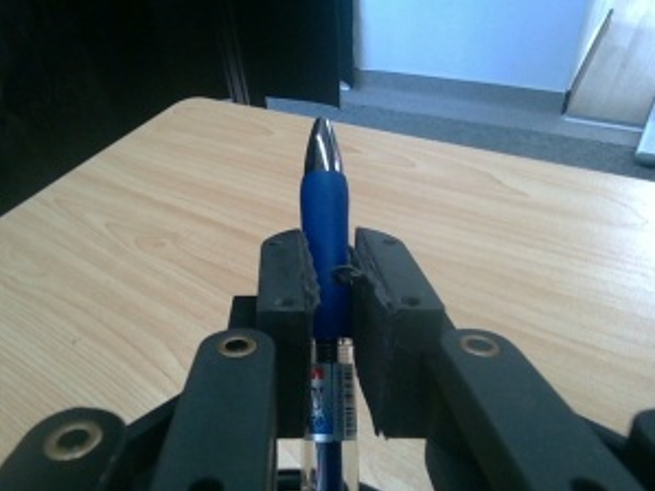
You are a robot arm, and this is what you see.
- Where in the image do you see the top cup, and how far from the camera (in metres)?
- Not in frame.
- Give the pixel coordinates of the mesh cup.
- Mesh cup not visible.
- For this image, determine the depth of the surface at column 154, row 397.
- Around 0.247 metres.
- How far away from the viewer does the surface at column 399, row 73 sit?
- Around 1.805 metres.
